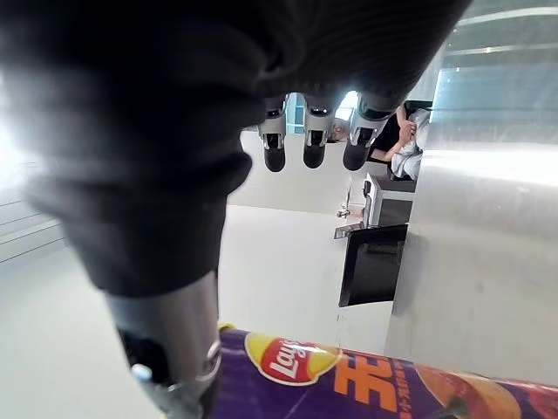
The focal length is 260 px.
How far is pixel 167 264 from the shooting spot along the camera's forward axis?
6.2 centimetres

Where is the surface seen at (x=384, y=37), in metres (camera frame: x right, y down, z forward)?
(0.027, -0.044, 0.064)

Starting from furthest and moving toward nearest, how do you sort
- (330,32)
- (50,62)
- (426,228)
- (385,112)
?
(426,228) > (385,112) > (330,32) > (50,62)

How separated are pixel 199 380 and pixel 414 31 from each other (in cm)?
11.1

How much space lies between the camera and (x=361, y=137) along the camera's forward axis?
17.2cm

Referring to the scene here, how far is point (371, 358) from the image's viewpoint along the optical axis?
125 mm

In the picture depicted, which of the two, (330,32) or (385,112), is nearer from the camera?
(330,32)

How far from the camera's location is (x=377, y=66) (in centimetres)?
7.1

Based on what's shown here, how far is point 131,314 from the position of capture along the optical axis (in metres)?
0.067

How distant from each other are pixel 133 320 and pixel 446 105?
67.5 centimetres

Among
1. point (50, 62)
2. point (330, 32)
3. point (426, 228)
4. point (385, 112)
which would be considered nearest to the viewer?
point (50, 62)

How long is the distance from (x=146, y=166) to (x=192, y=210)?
1.3 cm

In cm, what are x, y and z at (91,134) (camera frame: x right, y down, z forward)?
(-3.1, -1.5, 4.5)

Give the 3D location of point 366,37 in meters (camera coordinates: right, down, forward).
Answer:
(0.023, -0.044, 0.063)

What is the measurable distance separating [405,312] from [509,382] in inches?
24.83

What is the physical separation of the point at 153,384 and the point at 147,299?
3.0 cm

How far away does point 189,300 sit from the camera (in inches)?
2.72

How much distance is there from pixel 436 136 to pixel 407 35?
63.4 cm

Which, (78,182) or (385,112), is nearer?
(78,182)

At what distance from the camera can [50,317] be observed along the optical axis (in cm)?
96.6

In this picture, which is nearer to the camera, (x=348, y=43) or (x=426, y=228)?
(x=348, y=43)

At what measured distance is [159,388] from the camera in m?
0.077

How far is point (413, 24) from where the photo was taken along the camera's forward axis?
6.1 centimetres
